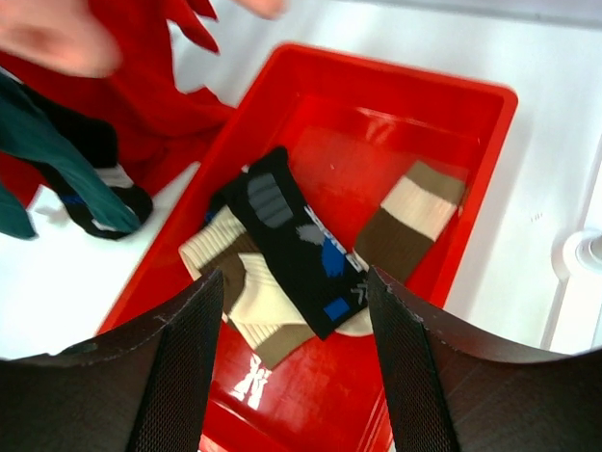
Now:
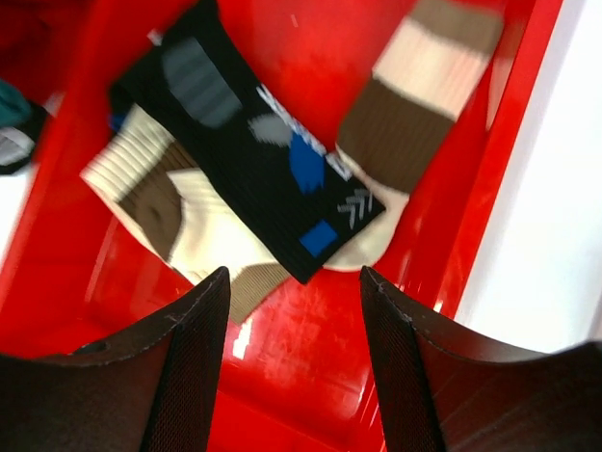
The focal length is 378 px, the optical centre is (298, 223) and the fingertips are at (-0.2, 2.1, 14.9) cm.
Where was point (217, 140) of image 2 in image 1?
[273, 235]
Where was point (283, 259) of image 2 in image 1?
[310, 320]
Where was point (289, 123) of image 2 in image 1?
[323, 231]
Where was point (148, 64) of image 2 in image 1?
[239, 184]
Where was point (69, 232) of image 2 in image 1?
[160, 285]
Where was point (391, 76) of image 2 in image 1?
[393, 209]
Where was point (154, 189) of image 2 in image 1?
[228, 263]
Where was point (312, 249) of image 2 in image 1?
[331, 315]
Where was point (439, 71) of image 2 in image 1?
[424, 210]
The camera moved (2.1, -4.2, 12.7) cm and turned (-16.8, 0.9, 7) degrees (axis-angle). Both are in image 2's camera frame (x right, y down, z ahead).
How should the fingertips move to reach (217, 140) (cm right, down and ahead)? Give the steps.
In image 1: (273, 235)
Lens distortion: small
Without the rotation = (273, 235) rotated by (16.8, -0.9, -7) degrees = (261, 126)
Shift in x = 261 - 217 = 44 px
Pixels from centre = 261 - 298 = -37 px
Depth = (focal length * move right - pixels from centre * move ahead) / shift = (378 * 2.1 - (-37) * 12.7) / 44 = (793.8 - (-469.9)) / 44 = 1263.7 / 44 = 28.7 cm
Right of the camera = (x - centre x) * depth / focal length = (217 - 298) * 28.7 / 378 = -6.1 cm
Down from the camera = (y - centre y) * depth / focal length = (140 - 223) * 28.7 / 378 = -6.3 cm
Offset = (right, down, depth) - fingertips = (-6.1, -6.3, 28.7) - (-0.2, 2.1, 14.9) = (-5.9, -8.4, 13.8) cm
Between the fingers? no
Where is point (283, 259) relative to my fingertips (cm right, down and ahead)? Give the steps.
In image 1: (310, 320)
Lens distortion: small
Without the rotation = (310, 320) rotated by (16.8, -0.9, -7) degrees = (308, 206)
Shift in y = 206 - 259 = -53 px
Pixels from centre = 206 - 223 = -17 px
Depth = (focal length * move down - pixels from centre * move ahead) / shift = (378 * (-4.2) - (-17) * 12.7) / (-53) = (-1587.6 - (-215.9)) / (-53) = -1371.7 / (-53) = 25.9 cm
Right of the camera = (x - centre x) * depth / focal length = (283 - 298) * 25.9 / 378 = -1.0 cm
Down from the camera = (y - centre y) * depth / focal length = (259 - 223) * 25.9 / 378 = 2.5 cm
Offset = (right, down, depth) - fingertips = (-1.0, 2.5, 25.9) - (-0.2, 2.1, 14.9) = (-0.8, 0.4, 11.0) cm
Between the fingers? no
